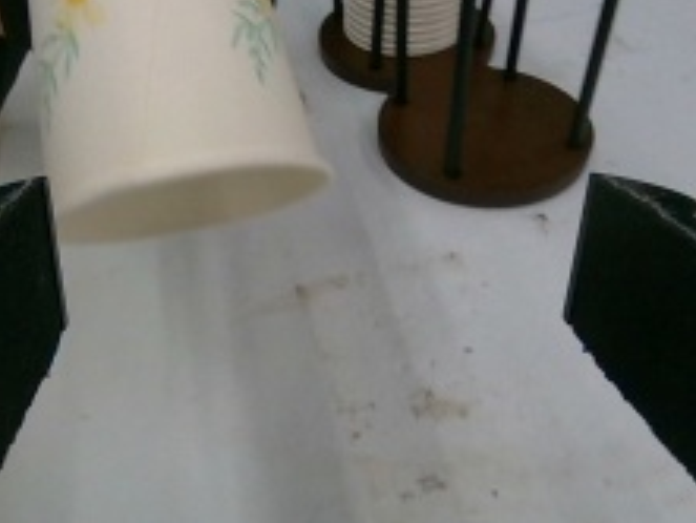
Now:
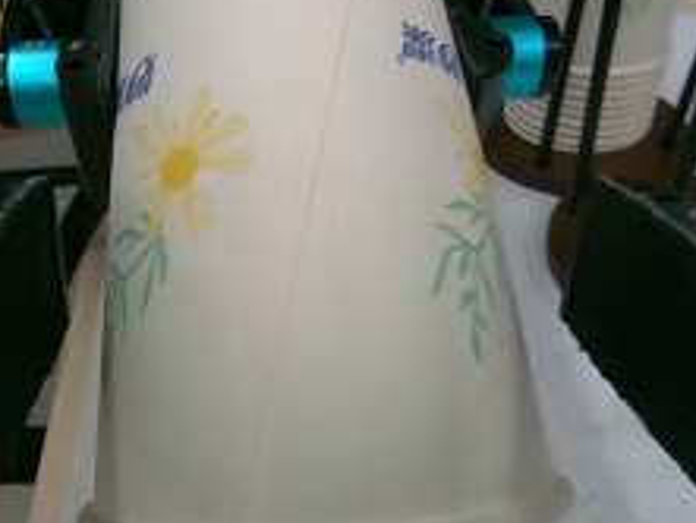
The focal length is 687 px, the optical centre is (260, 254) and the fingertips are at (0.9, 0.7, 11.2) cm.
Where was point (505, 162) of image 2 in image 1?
[342, 66]
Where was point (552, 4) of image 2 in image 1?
out of view
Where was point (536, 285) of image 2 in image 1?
[370, 164]
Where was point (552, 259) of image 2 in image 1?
[383, 148]
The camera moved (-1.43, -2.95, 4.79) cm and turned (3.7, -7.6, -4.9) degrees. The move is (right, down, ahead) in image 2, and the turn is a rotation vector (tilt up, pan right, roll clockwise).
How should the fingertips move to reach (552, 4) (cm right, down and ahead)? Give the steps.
In image 1: out of view, so can't triangulate
Estimated depth ≈ 31.0 cm
Right of the camera ≈ 13.3 cm
Down from the camera ≈ -11.4 cm
From the fingertips = (right, down, depth) - fingertips = (13.3, -11.4, 31.0) - (0.9, 0.7, 11.2) = (12.4, -12.1, 19.8) cm
Between the fingers? no
